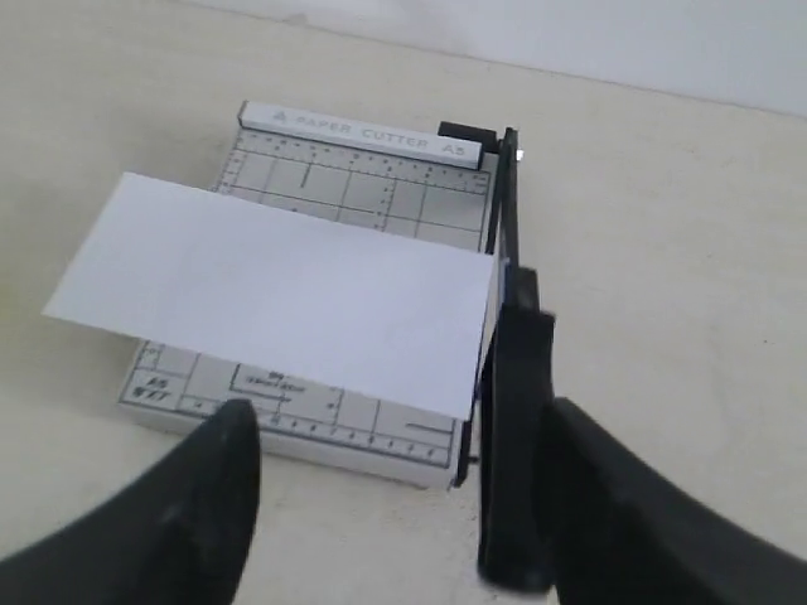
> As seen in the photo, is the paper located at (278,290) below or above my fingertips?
above
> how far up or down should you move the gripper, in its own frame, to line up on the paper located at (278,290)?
62 millimetres down
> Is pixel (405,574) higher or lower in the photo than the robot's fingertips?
lower
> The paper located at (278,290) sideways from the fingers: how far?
68 millimetres to the left
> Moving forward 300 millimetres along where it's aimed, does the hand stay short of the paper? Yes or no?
no
